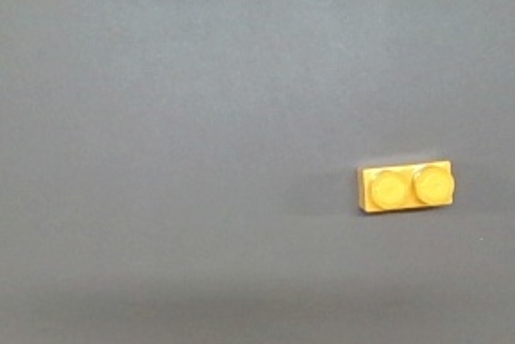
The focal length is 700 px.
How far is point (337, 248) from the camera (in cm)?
54.0
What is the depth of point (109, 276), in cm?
55.0
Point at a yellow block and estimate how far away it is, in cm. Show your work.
Position in the image: (394, 187)
Opposite edges: (360, 191), (453, 183)
Size in pixels = sqrt((453 - 360)**2 + (191 - 183)**2) = 93 px
Real size ~ 6.3 cm
Distance = focal length * real size / size in pixels = 700 * 6.3 / 93 = 47.4 cm
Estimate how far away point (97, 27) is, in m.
0.52
